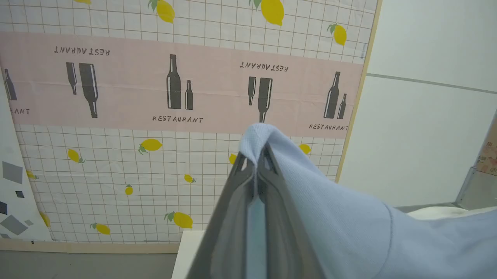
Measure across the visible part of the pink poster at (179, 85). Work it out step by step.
Actual span ~ 28.0 cm
Opposite edges: (177, 130), (181, 43)
Span in the image = sqrt((181 - 177)**2 + (130 - 43)**2) = 87 px
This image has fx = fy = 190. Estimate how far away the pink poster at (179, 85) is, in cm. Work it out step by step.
Depth = focal length * actual span / span in the image = 190 * 28.0 / 87 = 61.1 cm
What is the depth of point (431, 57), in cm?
88.9
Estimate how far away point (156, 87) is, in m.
0.611
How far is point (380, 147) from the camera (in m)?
1.008
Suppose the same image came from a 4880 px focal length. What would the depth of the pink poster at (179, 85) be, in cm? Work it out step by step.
Depth = focal length * actual span / span in the image = 4880 * 28.0 / 87 = 1570.6 cm
